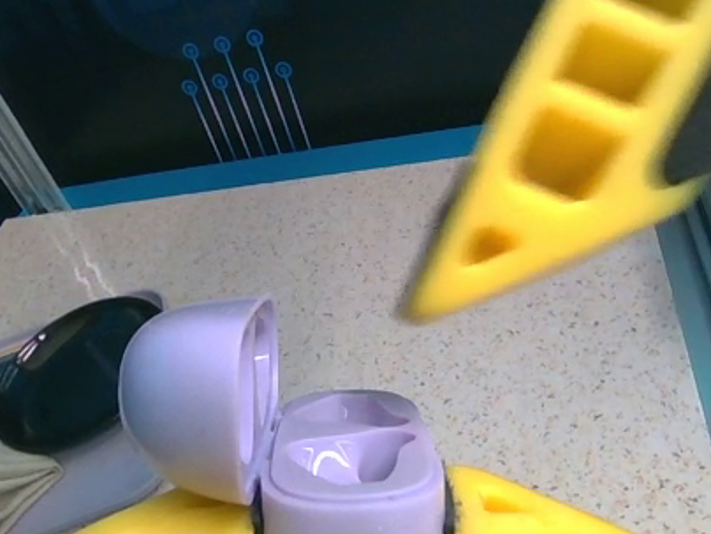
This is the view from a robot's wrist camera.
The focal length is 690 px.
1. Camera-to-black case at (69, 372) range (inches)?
21.4
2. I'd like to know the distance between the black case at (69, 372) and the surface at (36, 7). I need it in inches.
15.7
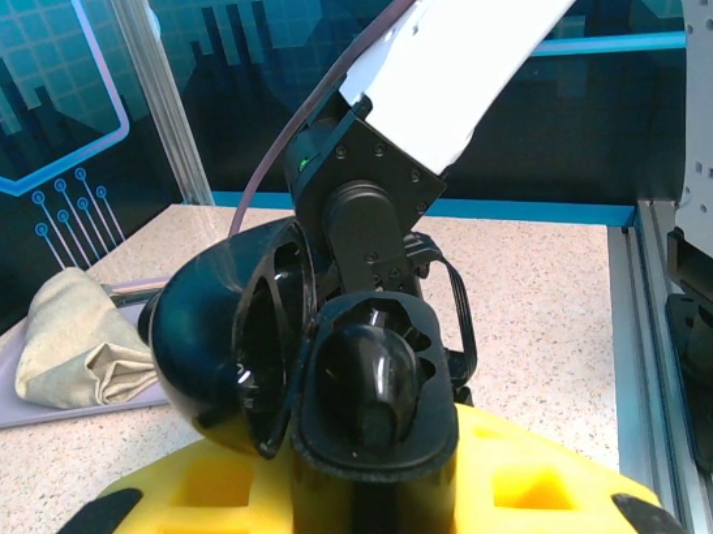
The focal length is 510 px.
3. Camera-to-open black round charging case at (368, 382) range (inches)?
2.4
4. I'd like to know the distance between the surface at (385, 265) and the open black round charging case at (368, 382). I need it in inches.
7.2
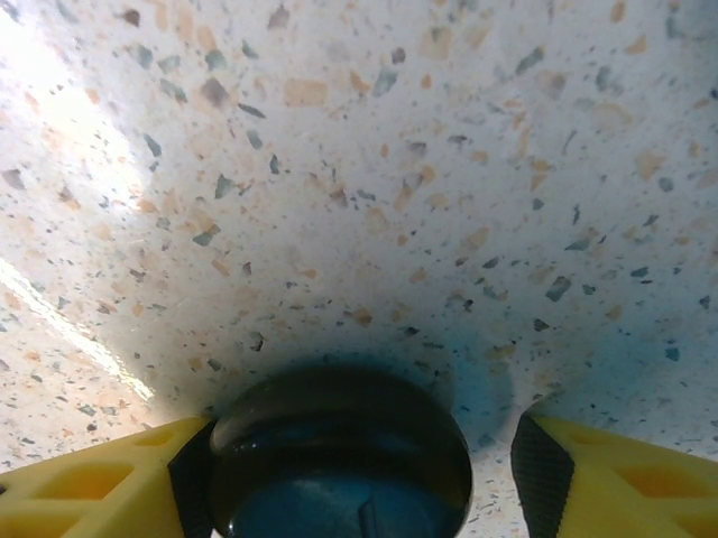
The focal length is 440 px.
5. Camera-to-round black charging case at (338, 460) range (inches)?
2.7
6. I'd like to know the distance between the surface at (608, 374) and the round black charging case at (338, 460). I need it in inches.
2.1
